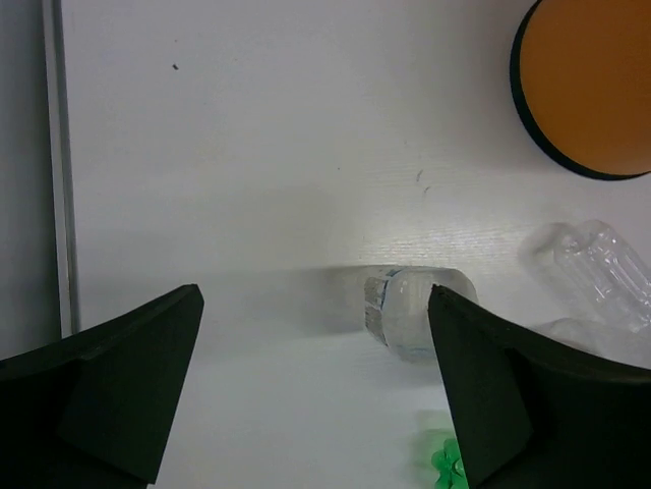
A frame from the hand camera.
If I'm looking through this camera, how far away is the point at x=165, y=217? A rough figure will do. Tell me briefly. I'd estimate 40 cm.
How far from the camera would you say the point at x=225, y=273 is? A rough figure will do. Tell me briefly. The camera is 40 cm from the point at x=225, y=273.
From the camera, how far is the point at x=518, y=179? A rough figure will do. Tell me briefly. Looks like 43 cm.
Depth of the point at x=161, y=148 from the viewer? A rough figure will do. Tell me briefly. 40 cm or so.
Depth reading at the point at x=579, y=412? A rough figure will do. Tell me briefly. 6 cm.
